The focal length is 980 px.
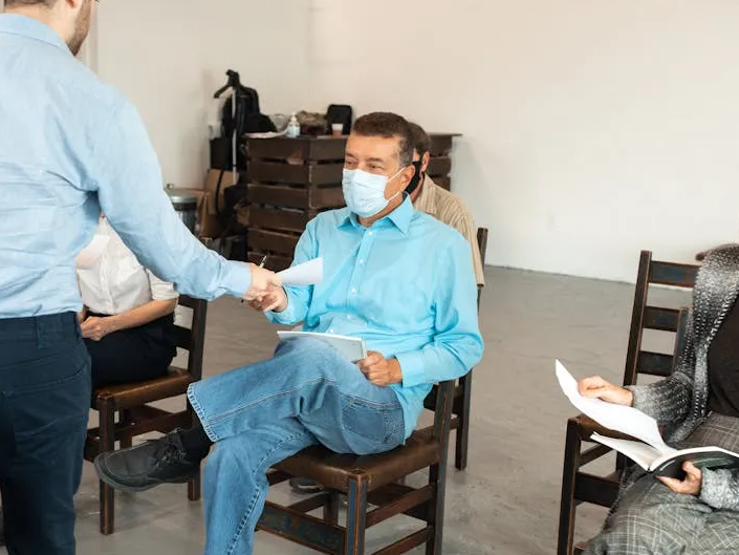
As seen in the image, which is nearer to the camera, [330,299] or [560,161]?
[330,299]

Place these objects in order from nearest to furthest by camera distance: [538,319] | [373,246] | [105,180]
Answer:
[105,180]
[373,246]
[538,319]

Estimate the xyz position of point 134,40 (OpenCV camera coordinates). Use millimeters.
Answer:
(-1849, -1866, 7660)

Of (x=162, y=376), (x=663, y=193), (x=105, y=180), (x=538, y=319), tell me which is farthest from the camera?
(x=663, y=193)

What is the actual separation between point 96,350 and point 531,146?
551 cm

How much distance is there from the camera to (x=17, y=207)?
4.99 ft

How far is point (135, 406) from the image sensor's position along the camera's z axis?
3.16m

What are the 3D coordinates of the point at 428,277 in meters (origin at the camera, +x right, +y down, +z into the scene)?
(0.15, 0.00, 2.58)

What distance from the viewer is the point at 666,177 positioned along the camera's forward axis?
7.29 meters

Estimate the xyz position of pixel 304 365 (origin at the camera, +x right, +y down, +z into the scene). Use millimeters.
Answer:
(-157, 213, 2356)

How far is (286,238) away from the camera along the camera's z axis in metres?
7.22

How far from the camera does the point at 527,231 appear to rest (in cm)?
799

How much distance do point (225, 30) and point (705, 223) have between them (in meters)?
4.24

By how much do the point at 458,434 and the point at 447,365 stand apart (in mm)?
1151

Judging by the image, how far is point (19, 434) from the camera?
1.61 m

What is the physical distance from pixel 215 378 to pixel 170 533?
0.84 metres

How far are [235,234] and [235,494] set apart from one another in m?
5.73

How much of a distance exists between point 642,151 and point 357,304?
527 centimetres

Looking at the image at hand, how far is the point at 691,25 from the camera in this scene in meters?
7.07

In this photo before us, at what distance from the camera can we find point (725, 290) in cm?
218

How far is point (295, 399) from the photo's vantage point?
7.70ft

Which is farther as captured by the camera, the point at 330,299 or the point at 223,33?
the point at 223,33

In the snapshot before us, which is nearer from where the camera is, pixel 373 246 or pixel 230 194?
pixel 373 246
